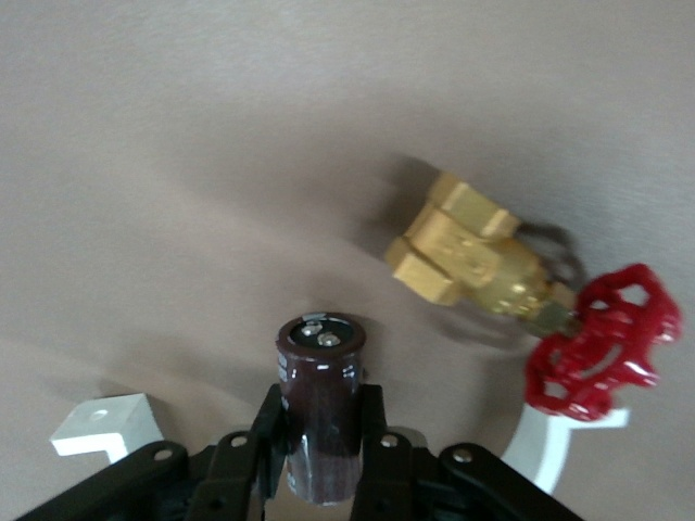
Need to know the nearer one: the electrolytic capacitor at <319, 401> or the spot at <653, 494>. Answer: electrolytic capacitor at <319, 401>
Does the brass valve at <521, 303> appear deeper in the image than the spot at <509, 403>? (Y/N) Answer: N.
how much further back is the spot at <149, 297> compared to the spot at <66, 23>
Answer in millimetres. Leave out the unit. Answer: 30
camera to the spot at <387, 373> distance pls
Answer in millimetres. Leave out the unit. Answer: 162
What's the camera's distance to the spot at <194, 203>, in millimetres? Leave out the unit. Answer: 142
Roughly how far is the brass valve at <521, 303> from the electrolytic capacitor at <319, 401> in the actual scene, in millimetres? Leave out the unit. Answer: 68
